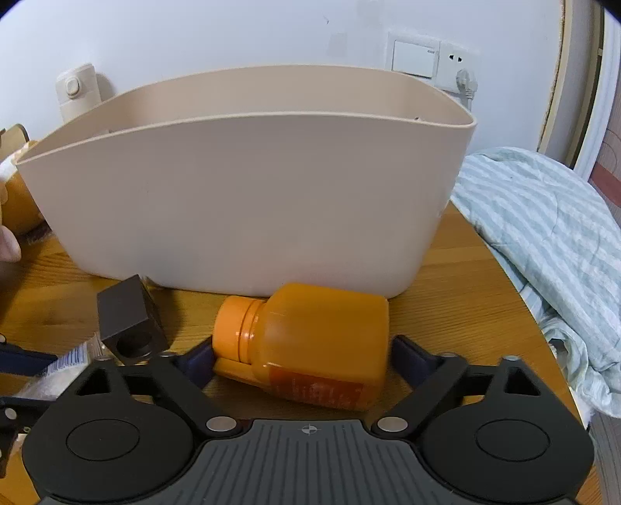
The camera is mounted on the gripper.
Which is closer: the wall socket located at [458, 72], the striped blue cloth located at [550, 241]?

The striped blue cloth

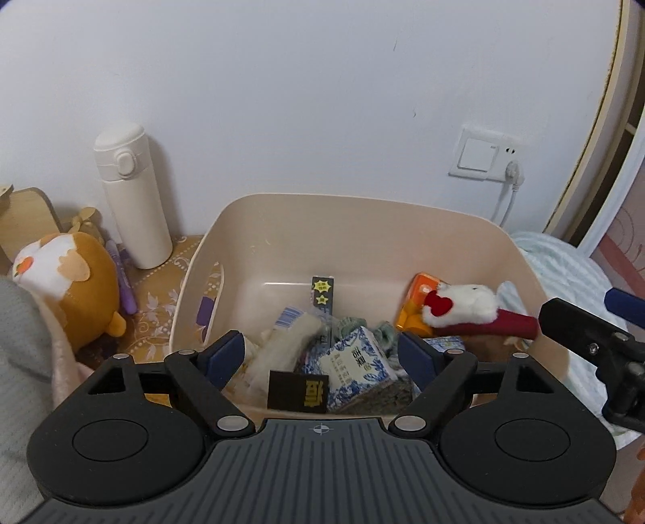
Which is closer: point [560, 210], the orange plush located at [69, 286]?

The orange plush located at [69, 286]

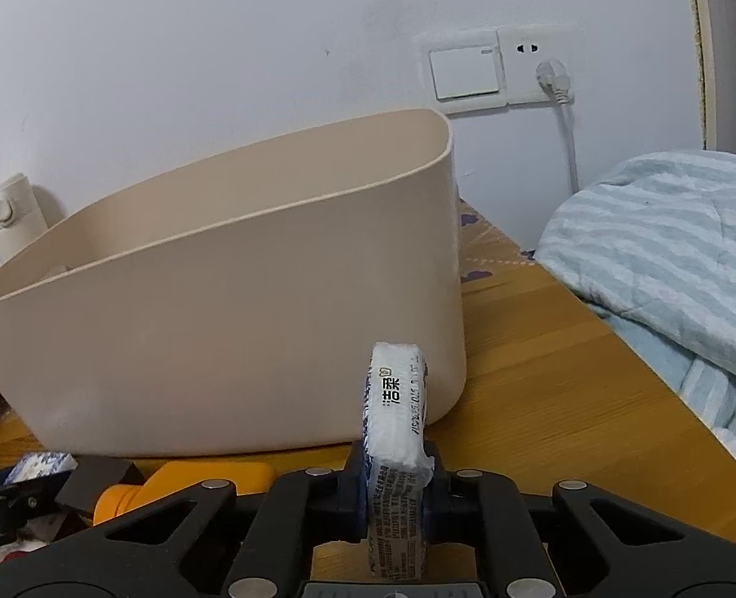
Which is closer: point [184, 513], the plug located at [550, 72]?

Point [184, 513]

